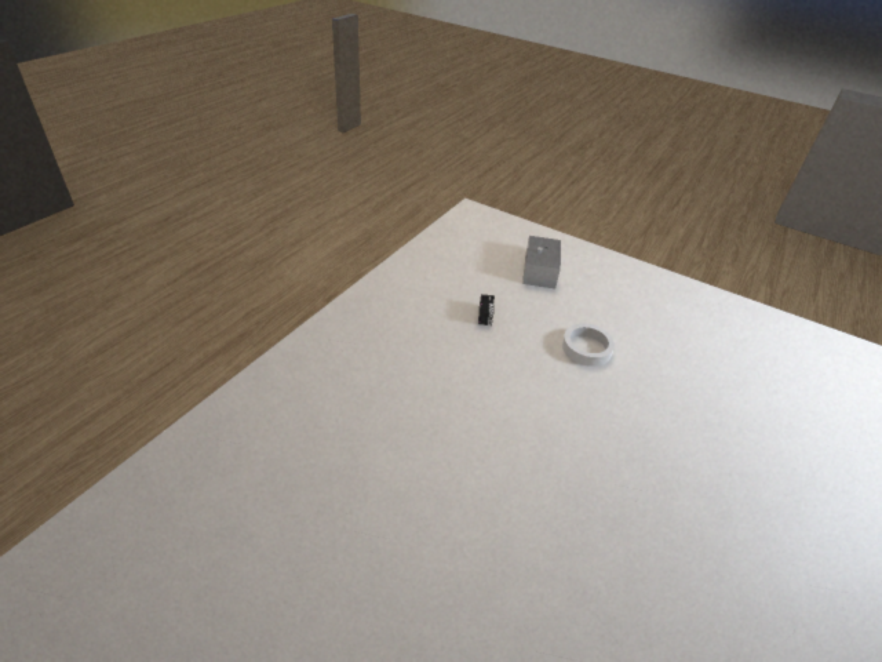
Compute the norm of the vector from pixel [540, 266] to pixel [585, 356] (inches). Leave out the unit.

10

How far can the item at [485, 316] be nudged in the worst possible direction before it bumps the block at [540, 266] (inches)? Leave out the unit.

5

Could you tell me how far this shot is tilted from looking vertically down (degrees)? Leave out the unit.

49

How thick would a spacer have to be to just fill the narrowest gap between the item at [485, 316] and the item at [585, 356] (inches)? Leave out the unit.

6

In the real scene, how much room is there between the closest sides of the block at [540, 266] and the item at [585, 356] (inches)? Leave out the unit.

6

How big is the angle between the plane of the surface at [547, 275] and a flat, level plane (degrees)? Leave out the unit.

89

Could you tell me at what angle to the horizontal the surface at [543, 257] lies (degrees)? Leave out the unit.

3

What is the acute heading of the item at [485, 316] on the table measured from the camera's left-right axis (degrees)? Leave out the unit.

85

